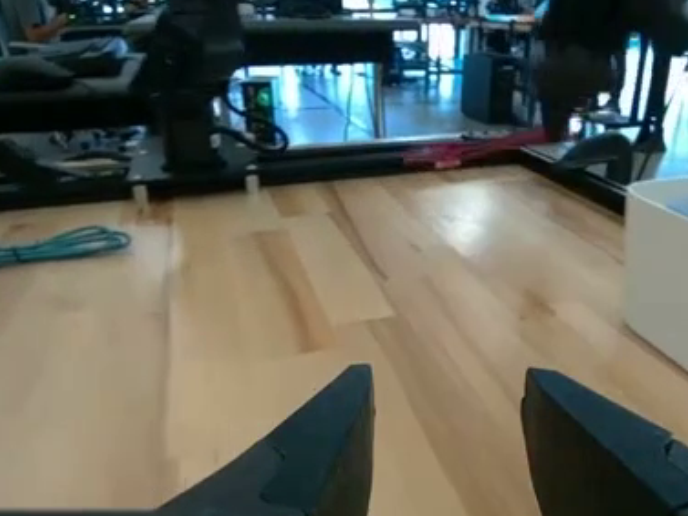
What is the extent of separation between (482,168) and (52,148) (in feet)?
1.975

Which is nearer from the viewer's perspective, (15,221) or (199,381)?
(199,381)

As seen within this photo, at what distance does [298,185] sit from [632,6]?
36.3 cm

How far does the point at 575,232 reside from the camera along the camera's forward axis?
497 millimetres

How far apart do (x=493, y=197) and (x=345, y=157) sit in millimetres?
179

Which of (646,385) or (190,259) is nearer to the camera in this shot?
(646,385)

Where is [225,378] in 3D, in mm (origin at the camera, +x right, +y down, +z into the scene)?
(-62, 64, 319)

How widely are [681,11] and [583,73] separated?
8.2 centimetres

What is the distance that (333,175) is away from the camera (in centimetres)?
66.3

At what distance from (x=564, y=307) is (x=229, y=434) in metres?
0.227

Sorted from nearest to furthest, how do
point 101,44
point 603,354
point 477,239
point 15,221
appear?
point 603,354, point 477,239, point 15,221, point 101,44

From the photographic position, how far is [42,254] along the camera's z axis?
47.5 cm

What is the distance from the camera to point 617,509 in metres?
0.066

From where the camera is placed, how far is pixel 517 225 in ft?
1.693

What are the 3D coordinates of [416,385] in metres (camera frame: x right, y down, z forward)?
(0.039, 0.067, 0.305)

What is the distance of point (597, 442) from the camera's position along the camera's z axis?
2.81 inches

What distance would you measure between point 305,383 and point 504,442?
0.107 meters

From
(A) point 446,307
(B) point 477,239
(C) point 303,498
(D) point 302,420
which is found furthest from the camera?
(B) point 477,239

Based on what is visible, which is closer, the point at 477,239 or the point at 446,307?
the point at 446,307

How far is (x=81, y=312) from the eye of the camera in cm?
39.6

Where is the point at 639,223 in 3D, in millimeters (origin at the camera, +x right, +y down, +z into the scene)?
(166, -19, 317)

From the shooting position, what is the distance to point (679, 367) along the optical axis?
30.6 cm

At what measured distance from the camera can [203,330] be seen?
0.367 m
